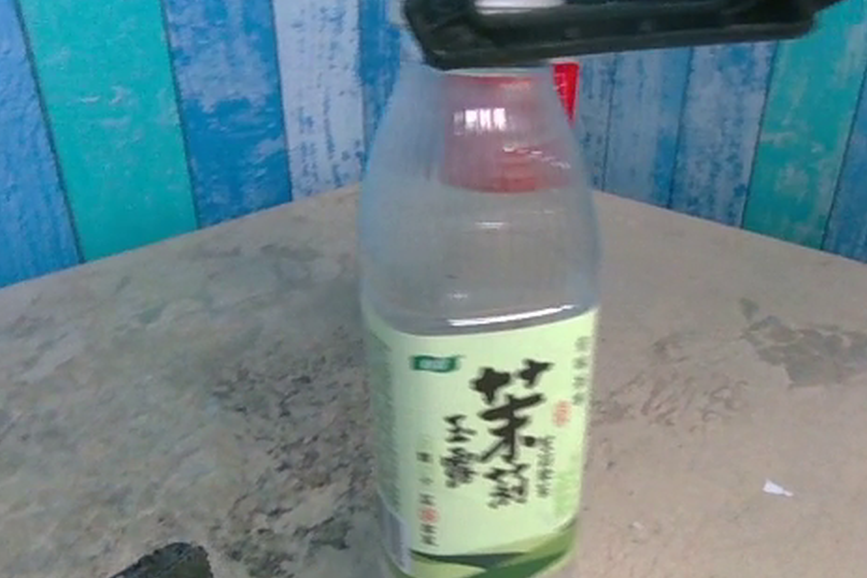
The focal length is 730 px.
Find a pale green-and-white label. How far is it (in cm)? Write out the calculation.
Pixel: (483, 412)
Edges: (376, 453), (583, 456)
Apparent size = √((583 − 376)² + (456 − 453)²) = 207 px
Real size ≈ 5.9 cm
Depth = focal length × real size / apparent size = 730 × 5.9 / 207 = 20.8 cm
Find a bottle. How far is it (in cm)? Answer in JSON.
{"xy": [479, 219], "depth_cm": 17.3}
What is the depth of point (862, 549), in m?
0.319
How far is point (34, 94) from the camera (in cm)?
46.7
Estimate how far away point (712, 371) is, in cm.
44.3
